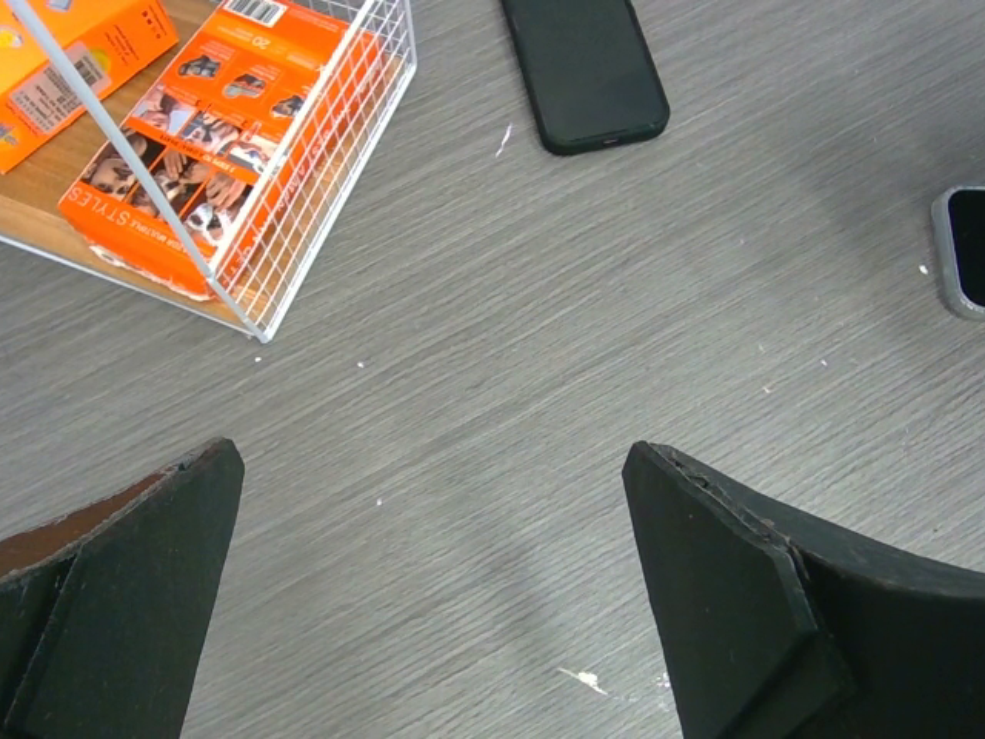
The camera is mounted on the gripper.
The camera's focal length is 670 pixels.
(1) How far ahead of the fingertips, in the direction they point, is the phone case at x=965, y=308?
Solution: ~16.2 centimeters.
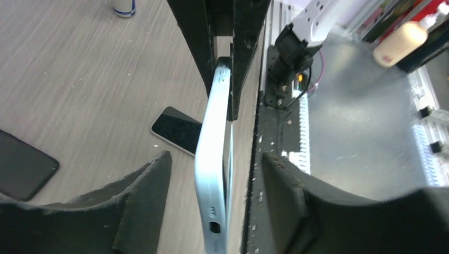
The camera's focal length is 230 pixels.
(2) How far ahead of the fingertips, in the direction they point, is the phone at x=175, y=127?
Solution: ~21.5 centimeters.
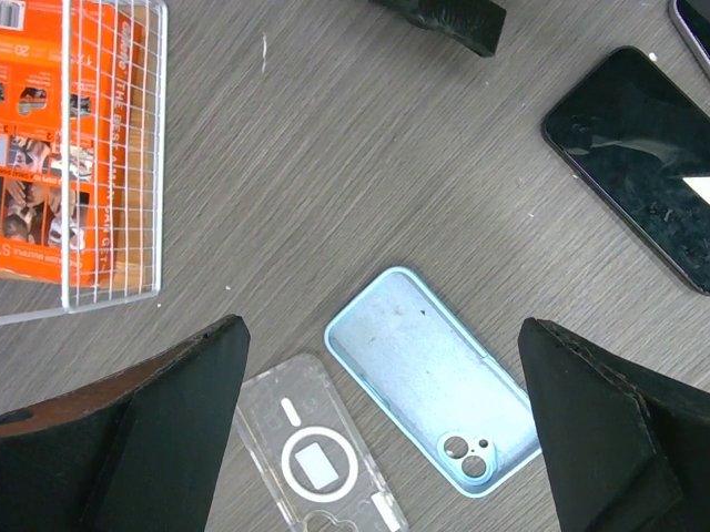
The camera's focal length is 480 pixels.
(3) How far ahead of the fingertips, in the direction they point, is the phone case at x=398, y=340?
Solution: ~8.5 centimeters.
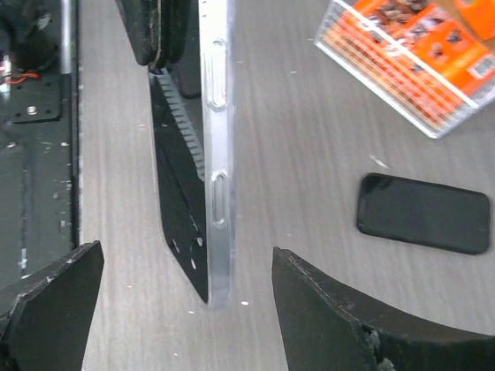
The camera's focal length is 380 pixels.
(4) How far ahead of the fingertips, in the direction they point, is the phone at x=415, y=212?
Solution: ~20.2 centimeters.
